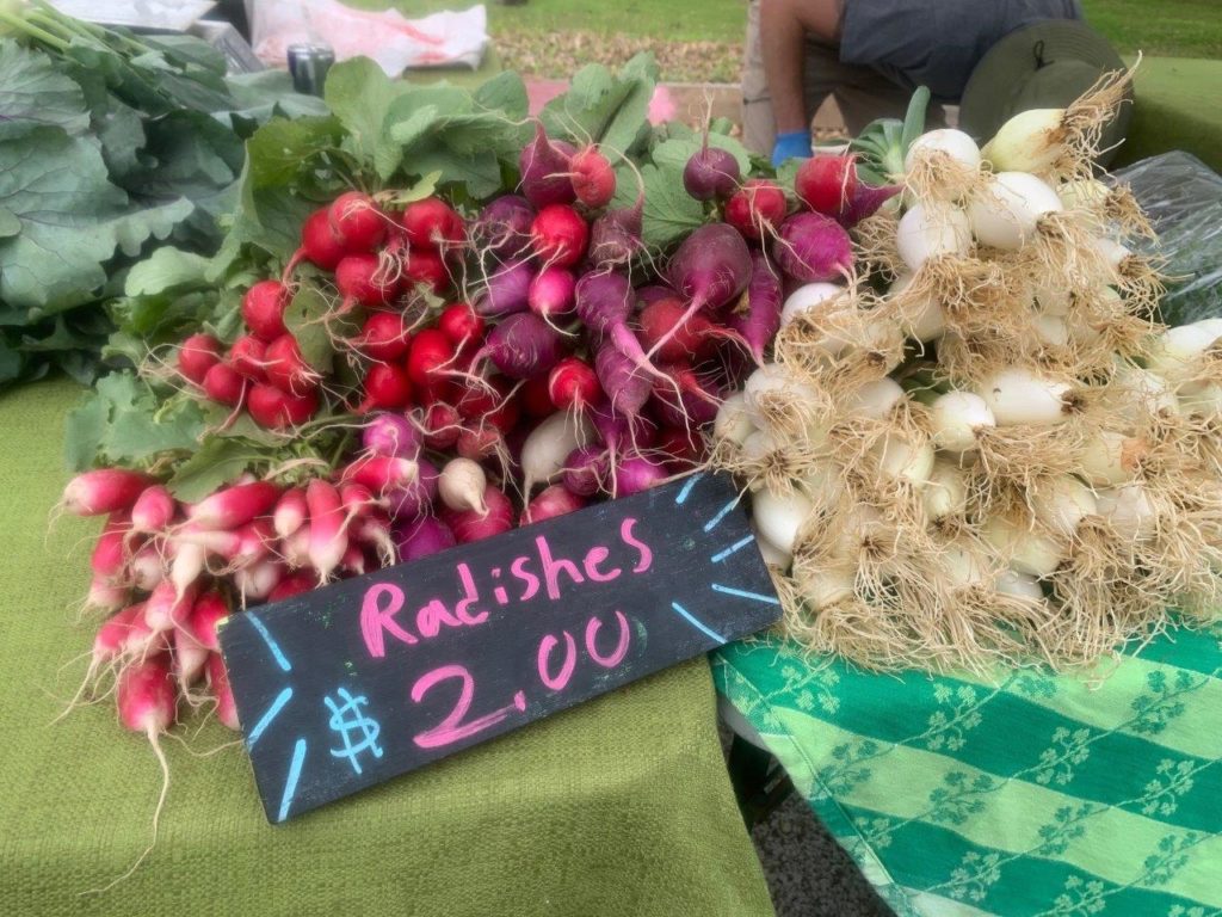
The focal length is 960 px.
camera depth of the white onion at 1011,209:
521 millimeters.
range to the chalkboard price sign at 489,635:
519 millimeters.
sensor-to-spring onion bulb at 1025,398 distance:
550 millimeters.
